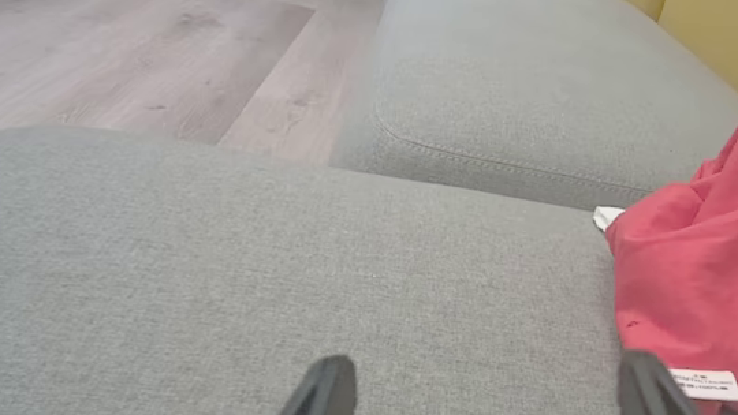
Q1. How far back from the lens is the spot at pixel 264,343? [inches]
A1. 10.7 inches

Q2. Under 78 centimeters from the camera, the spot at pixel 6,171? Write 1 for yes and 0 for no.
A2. 1

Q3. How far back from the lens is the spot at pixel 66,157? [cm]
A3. 42.4 centimeters

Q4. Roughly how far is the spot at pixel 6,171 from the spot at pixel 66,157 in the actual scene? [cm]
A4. 3.4 centimeters

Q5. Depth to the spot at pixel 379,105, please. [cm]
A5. 68.4 centimeters

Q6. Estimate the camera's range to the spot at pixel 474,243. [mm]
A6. 370 millimeters

